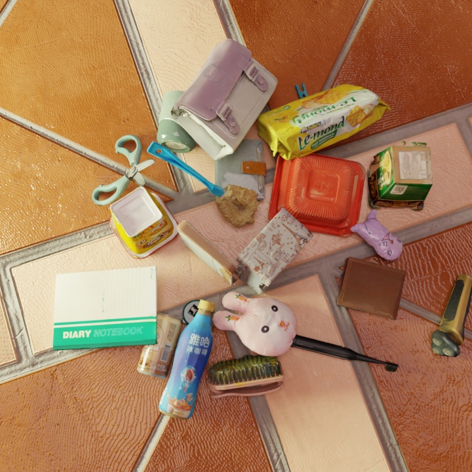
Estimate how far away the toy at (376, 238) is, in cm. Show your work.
Opposite edges: (366, 218), (399, 257)
Actual size across the view ≈ 10.2 cm
Apparent size = √((399 − 366)² + (257 − 218)²) = 51 px
Focal length ≈ 600 px
Depth = focal length × actual size / apparent size = 600 × 10.2 / 51 = 120.0 cm
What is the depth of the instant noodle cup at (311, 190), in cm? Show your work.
Opposite edges: (272, 185), (361, 201)
Actual size across the view ≈ 18.0 cm
Apparent size = √((361 − 272)² + (201 − 185)²) = 90 px
Depth = focal length × actual size / apparent size = 600 × 18.0 / 90 = 120.0 cm
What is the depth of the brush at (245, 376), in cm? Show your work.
Opposite edges: (207, 378), (283, 374)
Actual size across the view ≈ 14.4 cm
Apparent size = √((283 − 207)² + (378 − 374)²) = 76 px
Depth = focal length × actual size / apparent size = 600 × 14.4 / 76 = 113.7 cm
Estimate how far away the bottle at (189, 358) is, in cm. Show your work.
Opposite edges: (208, 301), (173, 417)
Actual size across the view ≈ 22.7 cm
Apparent size = √((208 − 173)² + (417 − 301)²) = 121 px
Depth = focal length × actual size / apparent size = 600 × 22.7 / 121 = 112.6 cm
